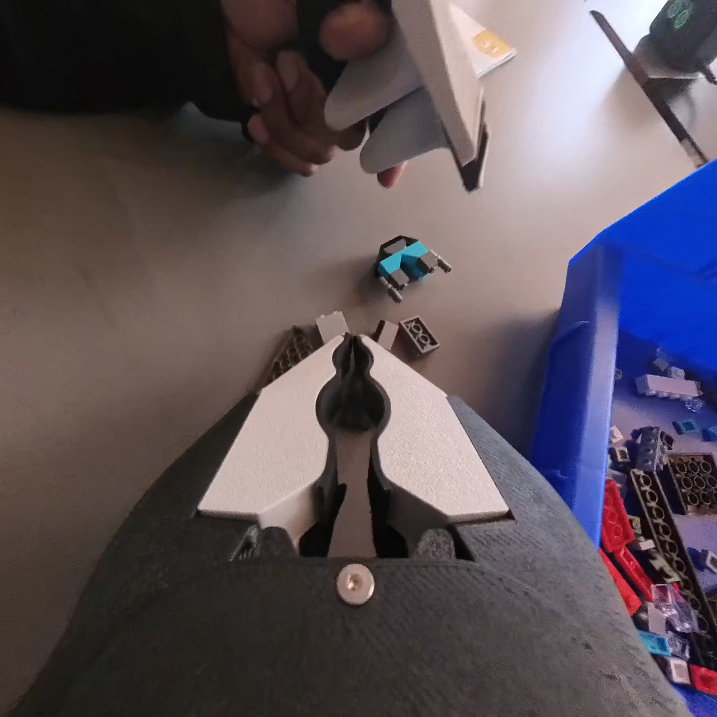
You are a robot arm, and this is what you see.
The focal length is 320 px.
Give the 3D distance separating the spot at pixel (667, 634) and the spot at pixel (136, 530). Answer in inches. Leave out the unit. 9.0
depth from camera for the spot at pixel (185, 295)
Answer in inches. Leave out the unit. 7.3
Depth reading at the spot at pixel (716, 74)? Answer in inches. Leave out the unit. 14.3
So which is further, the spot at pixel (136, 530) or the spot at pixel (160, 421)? spot at pixel (160, 421)
